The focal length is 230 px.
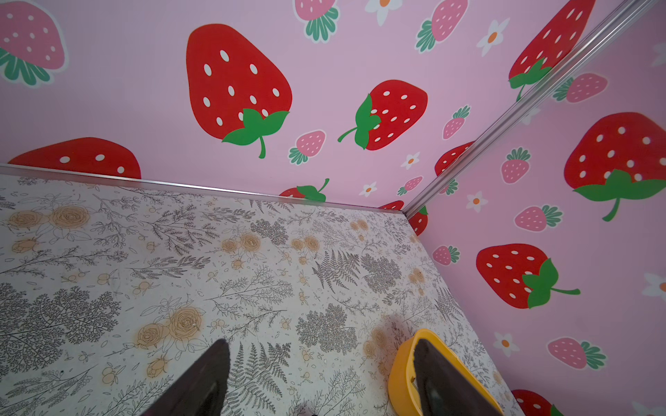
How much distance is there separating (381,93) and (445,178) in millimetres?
464

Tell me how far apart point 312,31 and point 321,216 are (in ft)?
1.24

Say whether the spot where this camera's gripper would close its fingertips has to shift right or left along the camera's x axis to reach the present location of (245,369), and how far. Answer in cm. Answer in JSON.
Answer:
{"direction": "left", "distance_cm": 11.4}

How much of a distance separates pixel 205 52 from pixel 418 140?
1.759 feet

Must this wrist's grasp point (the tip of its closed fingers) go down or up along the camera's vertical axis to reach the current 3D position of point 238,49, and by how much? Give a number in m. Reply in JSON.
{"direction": "up", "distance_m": 0.287}

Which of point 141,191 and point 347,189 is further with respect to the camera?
point 347,189

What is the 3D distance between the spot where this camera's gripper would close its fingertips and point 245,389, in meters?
0.31

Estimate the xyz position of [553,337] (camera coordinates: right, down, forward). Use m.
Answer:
(0.596, 0.287, 0.600)

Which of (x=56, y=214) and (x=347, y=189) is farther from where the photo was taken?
(x=347, y=189)

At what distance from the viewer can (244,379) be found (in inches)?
13.11

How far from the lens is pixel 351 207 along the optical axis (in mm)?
734

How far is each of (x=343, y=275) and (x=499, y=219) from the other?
52.7cm

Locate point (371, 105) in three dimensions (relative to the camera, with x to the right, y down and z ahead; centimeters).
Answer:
(10.4, -22.9, 50.5)

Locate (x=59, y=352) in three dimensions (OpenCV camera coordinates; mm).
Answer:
(-297, 141, 260)

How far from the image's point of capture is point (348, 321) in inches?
18.88

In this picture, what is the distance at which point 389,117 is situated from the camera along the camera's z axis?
0.55 metres

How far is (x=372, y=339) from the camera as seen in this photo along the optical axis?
0.48 m

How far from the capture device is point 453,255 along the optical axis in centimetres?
80.4

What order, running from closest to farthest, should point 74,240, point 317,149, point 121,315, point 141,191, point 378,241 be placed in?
point 121,315, point 74,240, point 141,191, point 317,149, point 378,241

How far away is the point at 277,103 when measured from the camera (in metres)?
0.43

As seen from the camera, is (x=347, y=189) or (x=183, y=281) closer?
(x=183, y=281)

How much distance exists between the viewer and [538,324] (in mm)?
625

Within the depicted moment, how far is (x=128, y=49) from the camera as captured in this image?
306mm

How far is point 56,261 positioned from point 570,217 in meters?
1.01

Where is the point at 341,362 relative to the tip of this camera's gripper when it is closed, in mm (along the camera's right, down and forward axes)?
(33, 193, 327)

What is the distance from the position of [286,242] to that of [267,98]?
270 millimetres

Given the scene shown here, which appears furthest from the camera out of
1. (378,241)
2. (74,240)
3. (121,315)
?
(378,241)
